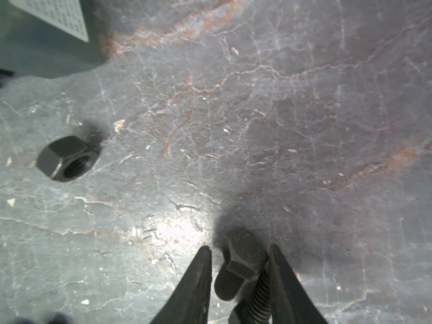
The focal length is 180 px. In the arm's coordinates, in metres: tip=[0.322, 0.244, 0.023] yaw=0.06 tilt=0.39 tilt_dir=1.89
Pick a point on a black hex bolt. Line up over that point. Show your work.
Black hex bolt: at (244, 256)
Going straight down, the gripper lands at: (237, 258)
Error right in the image ≈ 0.004 m
Error up in the image ≈ 0.004 m
Image right, in the arm's axes = (cos(yaw), sin(yaw)) = (cos(0.06), sin(0.06)) = (0.998, 0.060)
Image up, in the arm's axes = (-sin(yaw), cos(yaw)) = (-0.060, 0.998)
Move = error right × image right + error up × image up = 0.004 × (0.998, 0.060) + 0.004 × (-0.060, 0.998) = (0.004, 0.004) m
Goal = tip + move = (0.322, 0.244) + (0.004, 0.004) = (0.326, 0.248) m
Distance to move = √(0.004² + 0.004²) = 0.006 m
Lined up before moving (within 0.02 m)? 0.006 < 0.02, so yes
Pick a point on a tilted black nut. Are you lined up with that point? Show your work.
Tilted black nut: at (66, 158)
Going straight down, the gripper lands at: (237, 258)
Error right in the image ≈ -0.081 m
Error up in the image ≈ 0.049 m
Image right, in the arm's axes = (cos(yaw), sin(yaw)) = (cos(0.06), sin(0.06)) = (0.998, 0.060)
Image up, in the arm's axes = (-sin(yaw), cos(yaw)) = (-0.060, 0.998)
Move = error right × image right + error up × image up = -0.081 × (0.998, 0.060) + 0.049 × (-0.060, 0.998) = (-0.084, 0.044) m
Goal = tip + move = (0.322, 0.244) + (-0.084, 0.044) = (0.238, 0.288) m
Distance to move = √((-0.084)² + 0.044²) = 0.095 m
Lined up (within 0.02 m)? 0.095 ≥ 0.02, so no
